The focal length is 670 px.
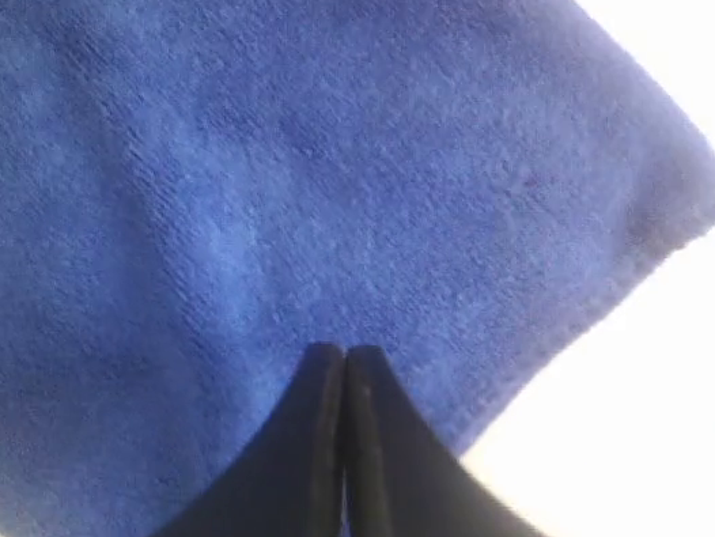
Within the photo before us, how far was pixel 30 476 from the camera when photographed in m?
0.14

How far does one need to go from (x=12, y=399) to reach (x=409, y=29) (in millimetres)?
110

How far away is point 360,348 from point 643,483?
0.287 ft

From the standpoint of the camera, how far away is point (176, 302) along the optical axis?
13.4cm

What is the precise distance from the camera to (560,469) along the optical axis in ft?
0.52

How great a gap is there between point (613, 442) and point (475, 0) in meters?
0.10

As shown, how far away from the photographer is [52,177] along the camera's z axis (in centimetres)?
13.2

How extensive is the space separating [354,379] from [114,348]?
59 millimetres

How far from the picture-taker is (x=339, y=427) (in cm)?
9.3

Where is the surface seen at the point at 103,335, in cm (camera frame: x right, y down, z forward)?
(-5.1, 1.3, 13.6)

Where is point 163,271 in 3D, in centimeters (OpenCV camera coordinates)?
(-3.8, 0.1, 13.3)

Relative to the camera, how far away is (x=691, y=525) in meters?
0.16

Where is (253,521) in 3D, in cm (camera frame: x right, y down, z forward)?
(-1.0, 2.5, 6.8)

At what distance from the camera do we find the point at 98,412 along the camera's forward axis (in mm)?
138

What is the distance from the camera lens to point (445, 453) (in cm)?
8.5

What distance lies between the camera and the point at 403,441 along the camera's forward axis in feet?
0.28

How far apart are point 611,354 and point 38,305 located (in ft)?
0.41
